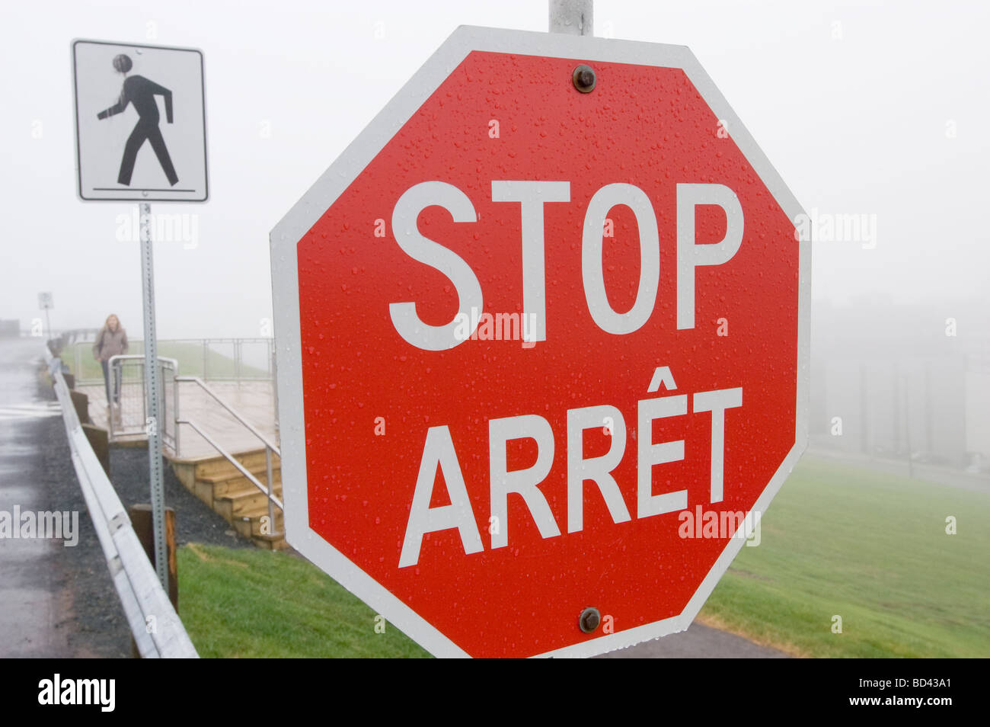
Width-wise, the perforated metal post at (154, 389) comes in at 5.5 cm.
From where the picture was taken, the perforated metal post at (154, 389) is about 428.5 cm away.
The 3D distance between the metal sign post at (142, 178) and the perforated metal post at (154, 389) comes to 81.5 cm.
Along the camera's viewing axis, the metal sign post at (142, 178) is 432.3 cm out.
